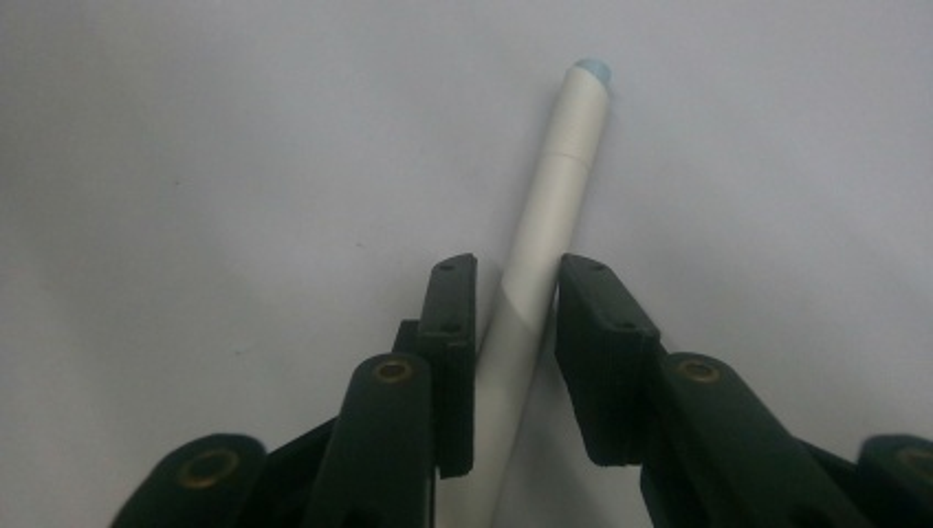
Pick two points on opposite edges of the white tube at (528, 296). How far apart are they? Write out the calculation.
Physical size: about 1.0 cm
Edge pixels: (500, 288), (551, 303)
Size in pixels = sqrt((551 - 500)^2 + (303 - 288)^2) = 53 px
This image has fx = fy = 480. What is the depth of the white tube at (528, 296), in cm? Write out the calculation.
Distance from the camera = focal length * physical size / size in pixels = 480 * 1.0 / 53 = 9.1 cm
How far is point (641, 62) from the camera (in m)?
0.131
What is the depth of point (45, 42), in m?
0.147
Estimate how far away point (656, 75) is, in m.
0.129
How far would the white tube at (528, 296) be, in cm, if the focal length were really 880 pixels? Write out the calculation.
Distance from the camera = focal length * physical size / size in pixels = 880 * 1.0 / 53 = 16.6 cm
